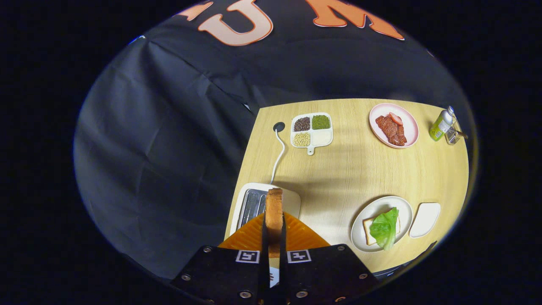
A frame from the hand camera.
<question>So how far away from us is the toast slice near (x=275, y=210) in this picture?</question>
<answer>11.9 cm</answer>
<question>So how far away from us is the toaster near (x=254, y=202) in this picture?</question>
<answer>30.4 cm</answer>
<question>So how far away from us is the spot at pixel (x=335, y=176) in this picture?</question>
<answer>39.4 cm</answer>
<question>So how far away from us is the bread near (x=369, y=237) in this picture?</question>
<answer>25.7 cm</answer>
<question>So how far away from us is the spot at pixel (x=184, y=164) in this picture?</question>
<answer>66.2 cm</answer>
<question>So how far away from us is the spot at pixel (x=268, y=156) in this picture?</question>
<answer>53.5 cm</answer>
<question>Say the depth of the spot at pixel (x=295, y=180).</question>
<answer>44.8 cm</answer>
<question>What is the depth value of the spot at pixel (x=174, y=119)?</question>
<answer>61.4 cm</answer>
